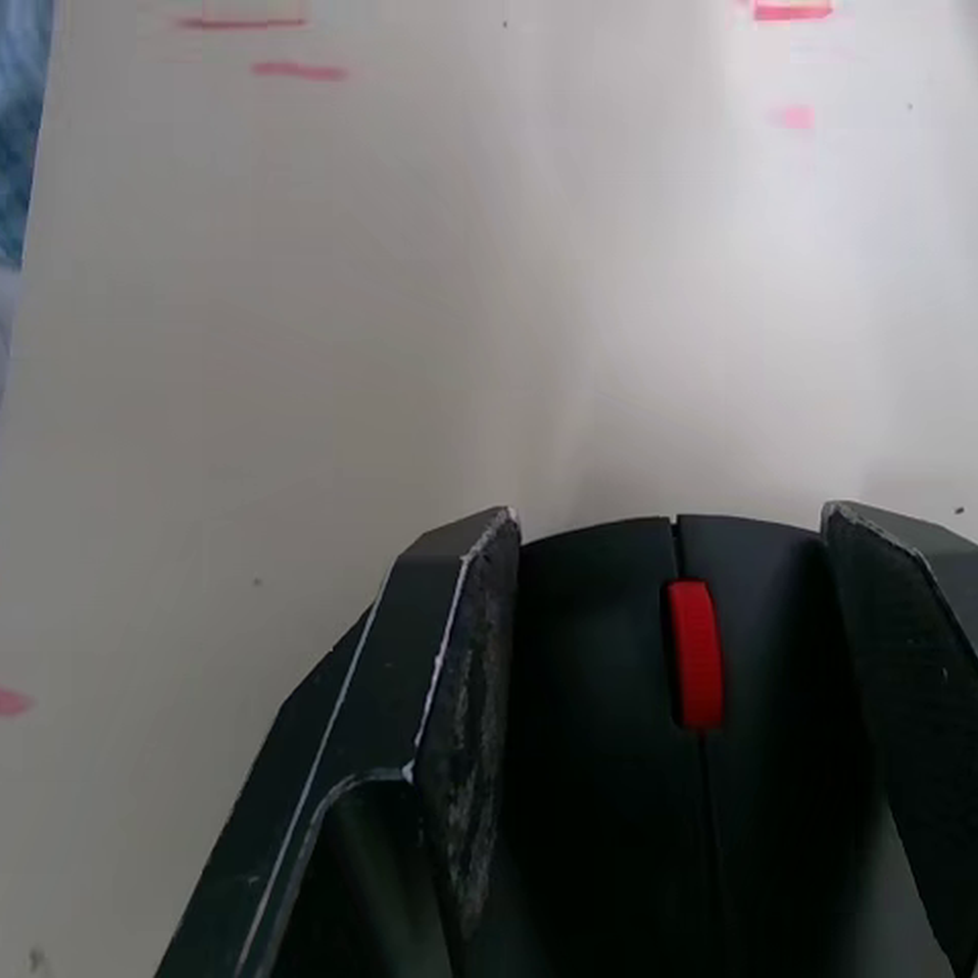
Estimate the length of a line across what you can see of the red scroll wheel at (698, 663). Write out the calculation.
Real size ~ 1.6 cm
Endpoints: (689, 579), (705, 729)
Size in pixels = sqrt((705 - 689)**2 + (729 - 579)**2) = 151 px
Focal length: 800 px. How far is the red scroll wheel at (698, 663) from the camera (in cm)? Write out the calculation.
Distance = focal length * real size / size in pixels = 800 * 1.6 / 151 = 8.5 cm
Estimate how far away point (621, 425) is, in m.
0.116
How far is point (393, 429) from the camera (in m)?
0.116
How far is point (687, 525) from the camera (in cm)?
9.4
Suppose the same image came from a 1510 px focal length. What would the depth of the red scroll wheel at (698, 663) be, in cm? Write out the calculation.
Distance = focal length * real size / size in pixels = 1510 * 1.6 / 151 = 16.0 cm
